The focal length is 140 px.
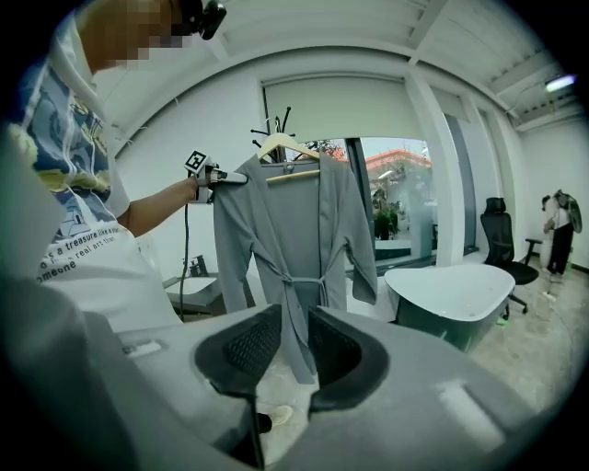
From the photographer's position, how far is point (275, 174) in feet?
1.36

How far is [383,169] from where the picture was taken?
110.8 centimetres

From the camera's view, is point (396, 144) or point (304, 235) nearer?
point (304, 235)

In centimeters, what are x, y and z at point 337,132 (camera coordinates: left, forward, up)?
(-35.3, 100.1, 88.0)

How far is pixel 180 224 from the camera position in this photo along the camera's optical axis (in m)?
1.04

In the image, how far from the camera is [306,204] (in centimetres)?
42.4

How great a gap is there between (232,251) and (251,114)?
3.898 ft

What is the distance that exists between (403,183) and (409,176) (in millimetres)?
106

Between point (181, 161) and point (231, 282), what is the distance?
4.383 feet

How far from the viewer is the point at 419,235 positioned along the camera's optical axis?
118.5 centimetres

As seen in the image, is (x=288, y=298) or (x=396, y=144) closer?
(x=288, y=298)

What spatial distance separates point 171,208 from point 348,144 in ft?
4.43

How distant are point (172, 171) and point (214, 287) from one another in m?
1.17

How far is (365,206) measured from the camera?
3.622ft

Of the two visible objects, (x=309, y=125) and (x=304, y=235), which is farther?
(x=309, y=125)

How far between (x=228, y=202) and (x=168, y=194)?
0.585 ft

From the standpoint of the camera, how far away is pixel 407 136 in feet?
3.08

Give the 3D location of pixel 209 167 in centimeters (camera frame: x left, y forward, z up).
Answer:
(24.2, 33.0, 18.8)

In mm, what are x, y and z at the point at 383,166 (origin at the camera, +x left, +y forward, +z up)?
(-819, 1101, 649)

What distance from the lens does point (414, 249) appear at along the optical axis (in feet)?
4.00

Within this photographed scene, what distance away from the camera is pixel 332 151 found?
113.9cm

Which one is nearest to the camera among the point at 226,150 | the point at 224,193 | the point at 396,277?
the point at 224,193

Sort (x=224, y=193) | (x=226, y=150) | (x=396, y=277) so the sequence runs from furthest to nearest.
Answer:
(x=226, y=150) → (x=396, y=277) → (x=224, y=193)
